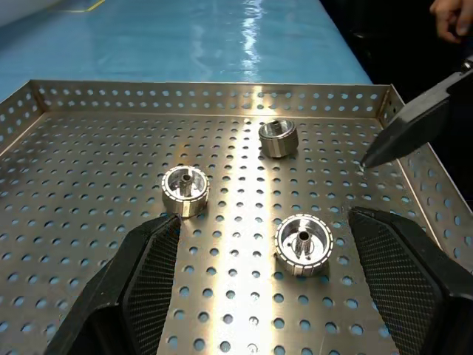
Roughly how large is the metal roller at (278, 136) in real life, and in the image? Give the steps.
Real size ≈ 3.7 cm
Opposite edges: (275, 119), (282, 156)
Size in pixels = √((282 - 275)² + (156 - 119)²) = 38 px
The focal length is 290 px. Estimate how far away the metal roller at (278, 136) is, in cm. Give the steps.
Distance = focal length × real size / size in pixels = 290 × 3.7 / 38 = 28.2 cm
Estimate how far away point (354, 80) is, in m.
0.384
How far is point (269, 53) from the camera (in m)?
0.442
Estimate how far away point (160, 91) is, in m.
0.313
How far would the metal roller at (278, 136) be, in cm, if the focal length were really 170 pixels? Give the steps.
Distance = focal length × real size / size in pixels = 170 × 3.7 / 38 = 16.6 cm
